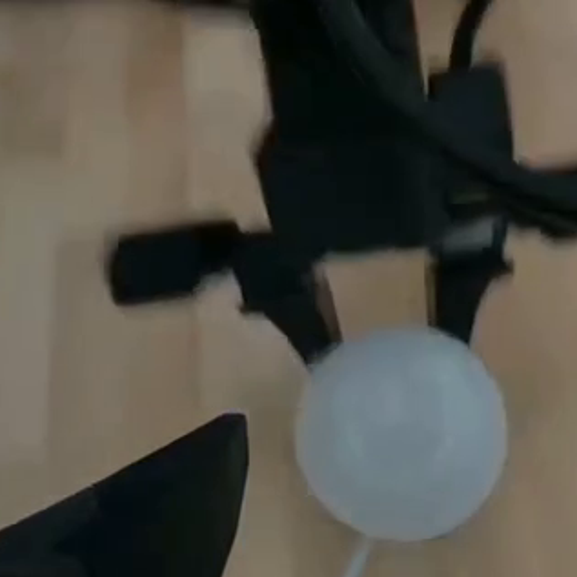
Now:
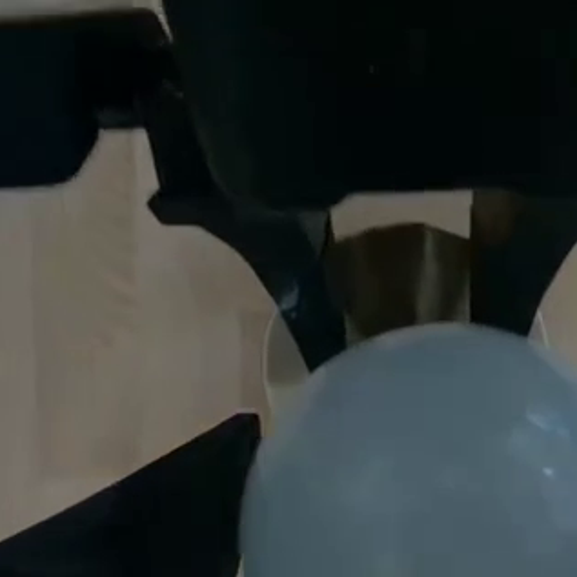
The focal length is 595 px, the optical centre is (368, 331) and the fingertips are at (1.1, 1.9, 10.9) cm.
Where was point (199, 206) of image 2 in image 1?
[263, 299]
